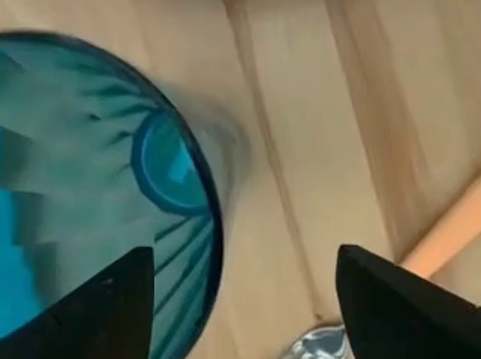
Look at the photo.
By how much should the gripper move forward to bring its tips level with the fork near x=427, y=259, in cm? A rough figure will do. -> 13 cm
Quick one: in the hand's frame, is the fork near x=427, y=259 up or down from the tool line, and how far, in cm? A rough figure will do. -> down 7 cm
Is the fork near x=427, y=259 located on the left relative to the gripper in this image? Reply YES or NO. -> NO
